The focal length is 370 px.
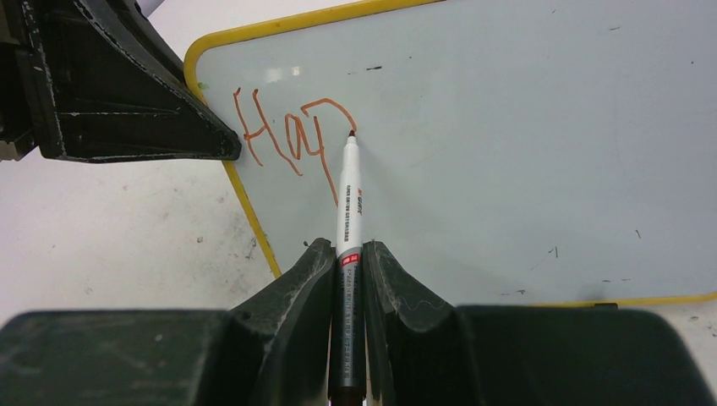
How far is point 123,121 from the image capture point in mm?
174

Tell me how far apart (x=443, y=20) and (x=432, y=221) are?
0.364 feet

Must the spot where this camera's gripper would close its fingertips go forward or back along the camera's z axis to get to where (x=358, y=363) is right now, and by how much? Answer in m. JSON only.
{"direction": "back", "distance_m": 0.049}

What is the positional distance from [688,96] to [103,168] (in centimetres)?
54.5

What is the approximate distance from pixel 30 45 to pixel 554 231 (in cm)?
26.9

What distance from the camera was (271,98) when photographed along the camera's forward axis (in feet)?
0.614

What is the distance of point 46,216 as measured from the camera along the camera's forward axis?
434mm

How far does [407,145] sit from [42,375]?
0.592 feet

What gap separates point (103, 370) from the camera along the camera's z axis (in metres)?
0.029

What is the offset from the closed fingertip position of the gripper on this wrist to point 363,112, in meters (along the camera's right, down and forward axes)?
(0.007, -0.064, 0.038)

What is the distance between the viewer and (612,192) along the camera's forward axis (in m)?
0.199

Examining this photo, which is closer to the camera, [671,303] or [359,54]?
[359,54]

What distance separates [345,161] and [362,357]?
3.71 inches

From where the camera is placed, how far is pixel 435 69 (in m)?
0.172

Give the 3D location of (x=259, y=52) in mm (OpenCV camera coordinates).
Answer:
(-46, -71, 174)

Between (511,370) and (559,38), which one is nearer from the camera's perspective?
(511,370)

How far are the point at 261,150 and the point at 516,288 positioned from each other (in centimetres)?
18.8

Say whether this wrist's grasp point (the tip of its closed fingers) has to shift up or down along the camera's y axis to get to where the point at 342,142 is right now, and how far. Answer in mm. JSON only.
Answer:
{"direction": "up", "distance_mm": 50}

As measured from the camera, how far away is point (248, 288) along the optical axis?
0.335m

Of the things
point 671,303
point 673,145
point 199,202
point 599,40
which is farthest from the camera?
point 199,202

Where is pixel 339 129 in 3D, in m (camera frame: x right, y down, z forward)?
(-0.009, -0.038, 0.194)

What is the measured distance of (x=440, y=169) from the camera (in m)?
0.202

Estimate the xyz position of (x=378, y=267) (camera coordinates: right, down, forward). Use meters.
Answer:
(0.007, 0.019, 0.107)

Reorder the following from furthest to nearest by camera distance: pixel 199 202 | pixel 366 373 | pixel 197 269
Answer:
pixel 199 202, pixel 197 269, pixel 366 373

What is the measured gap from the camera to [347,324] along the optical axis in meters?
0.108

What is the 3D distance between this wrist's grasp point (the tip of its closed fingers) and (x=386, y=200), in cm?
7.4
